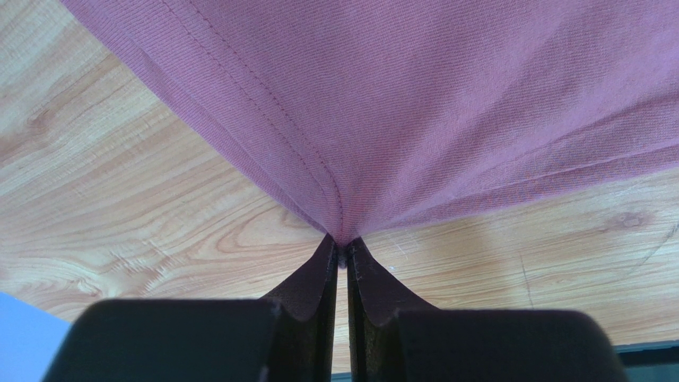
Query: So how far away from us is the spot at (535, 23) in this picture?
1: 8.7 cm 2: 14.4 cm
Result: 1
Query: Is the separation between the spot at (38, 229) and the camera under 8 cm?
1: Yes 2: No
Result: 2
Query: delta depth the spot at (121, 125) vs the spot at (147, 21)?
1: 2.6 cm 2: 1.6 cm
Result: 1
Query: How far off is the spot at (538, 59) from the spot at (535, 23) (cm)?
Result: 1.0 cm
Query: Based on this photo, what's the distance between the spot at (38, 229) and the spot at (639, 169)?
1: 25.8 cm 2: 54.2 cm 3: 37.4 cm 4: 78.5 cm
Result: 1
